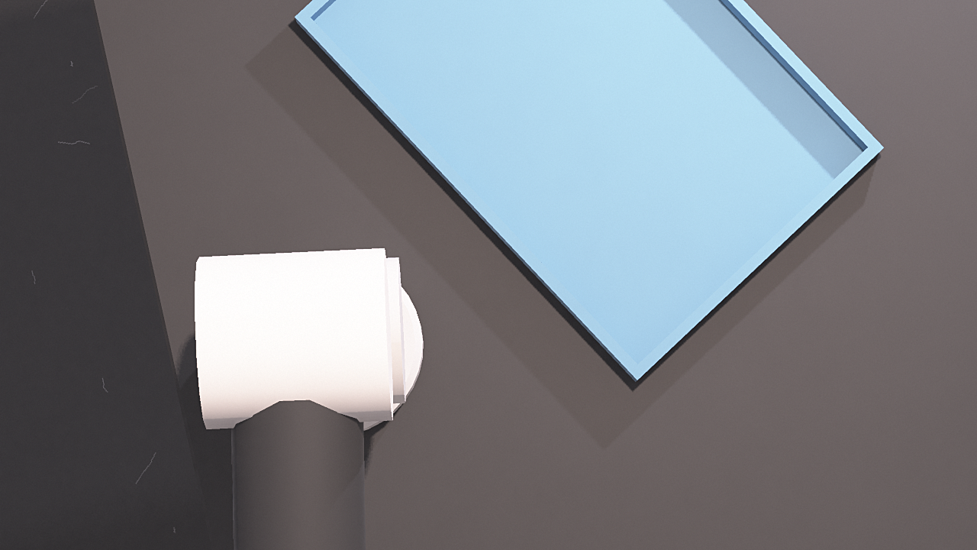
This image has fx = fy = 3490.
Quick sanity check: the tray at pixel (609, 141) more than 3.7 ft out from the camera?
Yes.
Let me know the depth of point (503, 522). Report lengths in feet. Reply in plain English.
6.4 ft from the camera.
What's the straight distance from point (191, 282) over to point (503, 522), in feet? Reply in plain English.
My estimate is 0.7 ft.
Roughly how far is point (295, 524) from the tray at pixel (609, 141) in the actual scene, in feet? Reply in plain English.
Just about 1.6 ft.
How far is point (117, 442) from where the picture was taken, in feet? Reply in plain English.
Somewhere near 9.3 ft.
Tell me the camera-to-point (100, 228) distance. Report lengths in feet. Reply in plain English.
Maybe 9.4 ft.
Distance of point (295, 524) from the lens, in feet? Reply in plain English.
Maybe 5.0 ft.
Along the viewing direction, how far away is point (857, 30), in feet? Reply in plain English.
About 6.4 ft from the camera.
